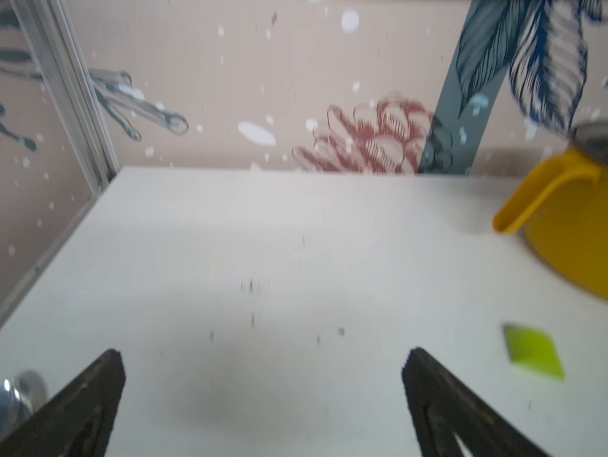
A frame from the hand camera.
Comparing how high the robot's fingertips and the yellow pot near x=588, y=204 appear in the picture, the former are lower.
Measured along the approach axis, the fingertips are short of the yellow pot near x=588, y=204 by 17.8 cm.
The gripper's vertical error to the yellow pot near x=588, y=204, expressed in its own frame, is 3.8 cm down.
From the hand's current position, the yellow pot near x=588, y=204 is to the right.
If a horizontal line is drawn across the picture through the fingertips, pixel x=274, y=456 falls below it.
